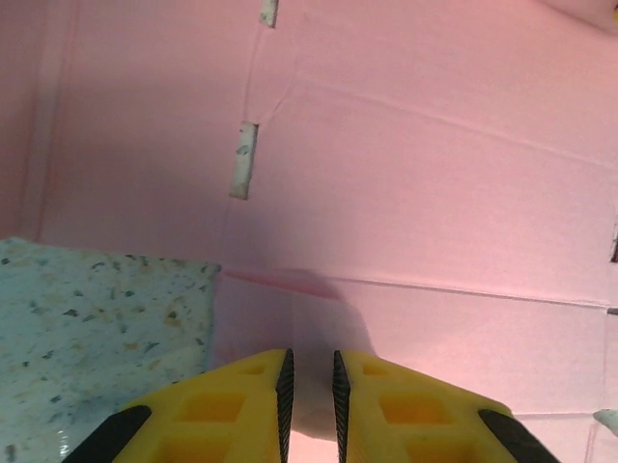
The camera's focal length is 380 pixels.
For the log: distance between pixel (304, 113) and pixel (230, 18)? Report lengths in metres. approx. 0.030 meters
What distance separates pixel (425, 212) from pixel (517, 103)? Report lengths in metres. approx. 0.050 meters
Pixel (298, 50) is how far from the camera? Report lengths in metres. approx. 0.101 meters
